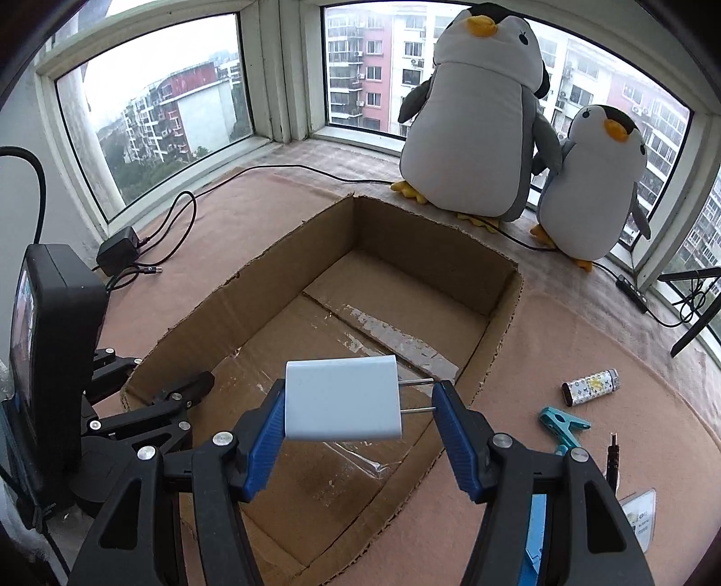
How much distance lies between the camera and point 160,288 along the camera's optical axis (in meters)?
0.261

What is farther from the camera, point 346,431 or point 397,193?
point 397,193

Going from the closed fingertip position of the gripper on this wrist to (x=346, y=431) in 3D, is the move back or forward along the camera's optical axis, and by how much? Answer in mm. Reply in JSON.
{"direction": "back", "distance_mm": 31}

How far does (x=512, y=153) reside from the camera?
0.241 metres

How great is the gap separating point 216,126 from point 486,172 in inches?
19.50

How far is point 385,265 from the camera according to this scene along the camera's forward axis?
0.268 m

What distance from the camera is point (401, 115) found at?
0.305 m

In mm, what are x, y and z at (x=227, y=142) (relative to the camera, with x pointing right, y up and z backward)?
(-276, 350, -442)

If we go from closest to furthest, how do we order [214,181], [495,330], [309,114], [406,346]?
1. [495,330]
2. [406,346]
3. [214,181]
4. [309,114]

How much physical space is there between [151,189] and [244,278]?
39.3 cm

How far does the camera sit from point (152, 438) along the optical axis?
4.08 inches

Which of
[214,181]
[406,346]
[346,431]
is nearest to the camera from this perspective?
[346,431]

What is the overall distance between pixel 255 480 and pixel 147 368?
0.139 m

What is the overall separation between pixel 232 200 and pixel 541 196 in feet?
1.442

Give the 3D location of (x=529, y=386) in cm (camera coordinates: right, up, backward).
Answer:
(14.1, -6.1, -19.9)

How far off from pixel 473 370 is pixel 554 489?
0.379 ft

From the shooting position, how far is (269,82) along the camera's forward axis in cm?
38.2

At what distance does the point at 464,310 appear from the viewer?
0.237m

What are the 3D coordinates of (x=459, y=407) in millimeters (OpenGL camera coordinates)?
(36, -35, -94)

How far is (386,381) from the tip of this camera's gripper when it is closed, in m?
0.026

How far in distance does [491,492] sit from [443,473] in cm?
12.1

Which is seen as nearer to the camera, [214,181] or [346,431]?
[346,431]

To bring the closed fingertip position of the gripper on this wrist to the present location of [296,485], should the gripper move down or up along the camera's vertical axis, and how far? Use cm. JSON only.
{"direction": "down", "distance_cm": 7.6}

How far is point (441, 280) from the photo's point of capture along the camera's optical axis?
0.795ft

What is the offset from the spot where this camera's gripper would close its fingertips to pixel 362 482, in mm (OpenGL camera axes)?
(-1, -73, -27)

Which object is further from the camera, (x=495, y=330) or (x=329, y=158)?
(x=329, y=158)

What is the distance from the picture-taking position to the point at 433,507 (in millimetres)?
150
